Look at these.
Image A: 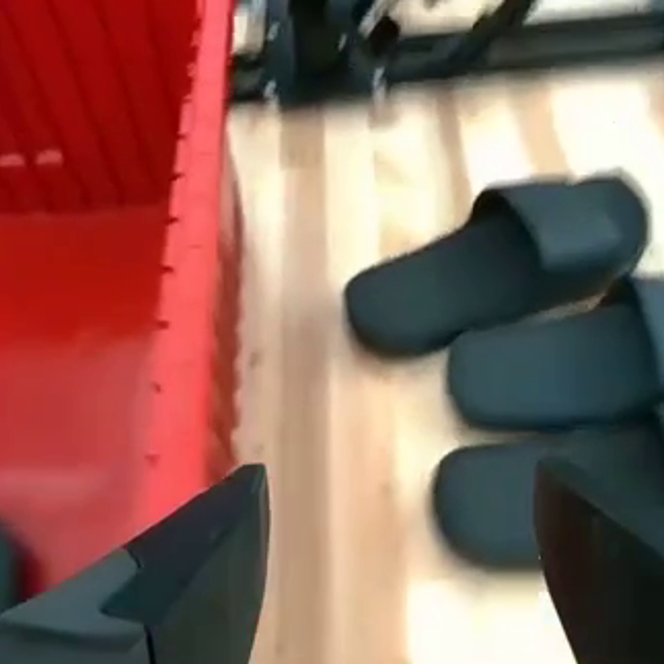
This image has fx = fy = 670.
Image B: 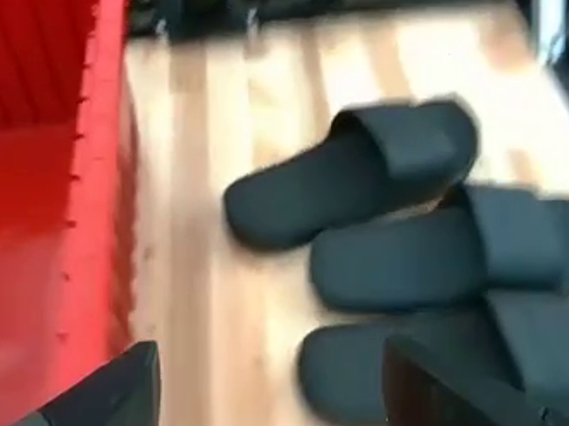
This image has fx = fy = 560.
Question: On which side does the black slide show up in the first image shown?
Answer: right

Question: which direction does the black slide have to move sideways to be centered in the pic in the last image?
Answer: left

